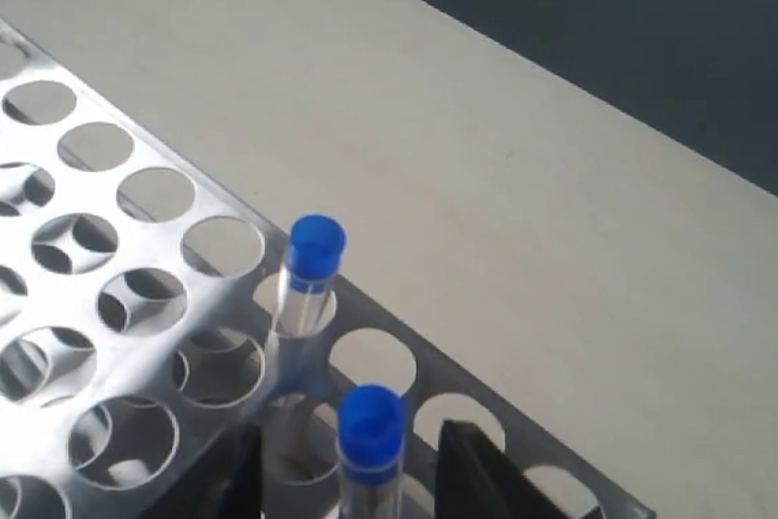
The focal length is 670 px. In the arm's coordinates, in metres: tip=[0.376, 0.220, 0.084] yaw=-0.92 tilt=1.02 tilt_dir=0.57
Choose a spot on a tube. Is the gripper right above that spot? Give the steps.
Tube: pixel (371, 440)
Spot straight below the gripper: (352, 469)
Gap right in the image ≈ 0.003 m
Gap up in the image ≈ 0.002 m
Image right, in the arm's axes = (cos(yaw), sin(yaw)) = (cos(-0.92), sin(-0.92)) = (0.606, -0.796)
Image up, in the arm's axes = (-sin(yaw), cos(yaw)) = (0.796, 0.606)
Move = gap right · image right + gap up · image up = 0.003 · (0.606, -0.796) + 0.002 · (0.796, 0.606) = (0.003, -0.001) m
Target = tip + move = (0.376, 0.220) + (0.003, -0.001) = (0.379, 0.219) m
Distance to move = √(0.003² + (-0.001)²) = 0.003 m
Lined up (within 0.02 m)? 0.003 < 0.02, so yes
